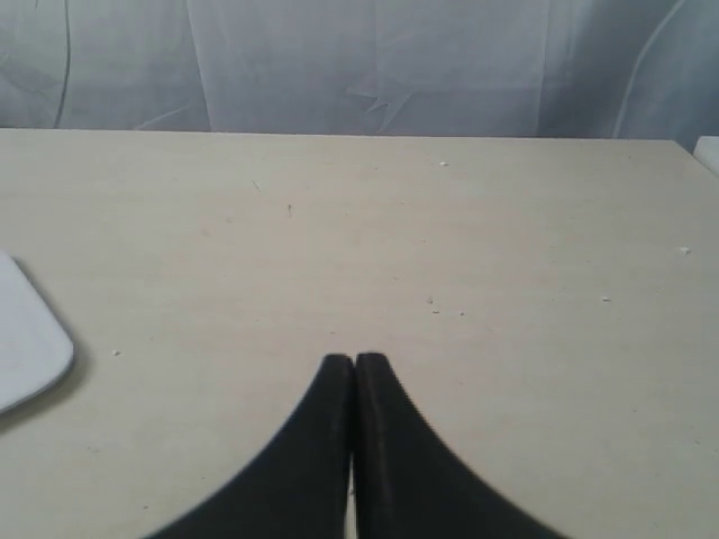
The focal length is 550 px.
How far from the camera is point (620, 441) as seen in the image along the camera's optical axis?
12.19 inches

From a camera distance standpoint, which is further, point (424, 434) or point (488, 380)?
point (488, 380)

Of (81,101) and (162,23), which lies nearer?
(162,23)

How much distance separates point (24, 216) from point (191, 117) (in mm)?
387

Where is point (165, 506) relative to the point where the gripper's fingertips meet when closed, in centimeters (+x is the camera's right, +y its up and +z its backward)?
(-9.4, -9.6, -15.5)

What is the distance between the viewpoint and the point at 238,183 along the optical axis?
0.585m

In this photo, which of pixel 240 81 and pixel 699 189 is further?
pixel 240 81

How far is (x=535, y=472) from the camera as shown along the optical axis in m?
0.293

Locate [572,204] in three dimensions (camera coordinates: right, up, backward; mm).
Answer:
(209, 41, -543)

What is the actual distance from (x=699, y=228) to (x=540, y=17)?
395mm

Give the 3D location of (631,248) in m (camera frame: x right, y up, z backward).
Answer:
(0.234, -0.001, -0.476)

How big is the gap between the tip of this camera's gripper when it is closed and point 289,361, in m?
0.248

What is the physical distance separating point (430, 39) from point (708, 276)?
487 millimetres

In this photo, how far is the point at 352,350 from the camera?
1.210 feet

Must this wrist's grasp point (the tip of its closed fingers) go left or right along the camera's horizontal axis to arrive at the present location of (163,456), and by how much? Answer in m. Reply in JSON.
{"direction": "left", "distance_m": 0.104}

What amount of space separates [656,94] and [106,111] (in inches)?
33.11

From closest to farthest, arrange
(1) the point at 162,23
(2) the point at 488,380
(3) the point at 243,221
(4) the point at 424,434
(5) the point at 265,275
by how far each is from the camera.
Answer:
(4) the point at 424,434
(2) the point at 488,380
(5) the point at 265,275
(3) the point at 243,221
(1) the point at 162,23

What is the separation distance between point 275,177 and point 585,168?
1.116 ft

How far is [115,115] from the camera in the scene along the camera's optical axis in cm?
87.9

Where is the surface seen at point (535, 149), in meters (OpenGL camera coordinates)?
(0.211, 0.115, -0.660)

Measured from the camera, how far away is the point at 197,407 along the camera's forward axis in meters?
0.328

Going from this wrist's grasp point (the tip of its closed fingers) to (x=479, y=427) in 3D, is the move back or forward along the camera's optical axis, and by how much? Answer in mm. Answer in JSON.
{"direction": "forward", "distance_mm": 197}

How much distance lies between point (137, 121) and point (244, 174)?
37.7 centimetres

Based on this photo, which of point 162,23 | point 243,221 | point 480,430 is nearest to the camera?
point 480,430

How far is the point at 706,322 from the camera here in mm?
395

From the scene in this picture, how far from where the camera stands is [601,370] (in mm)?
356

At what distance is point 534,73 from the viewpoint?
0.804m
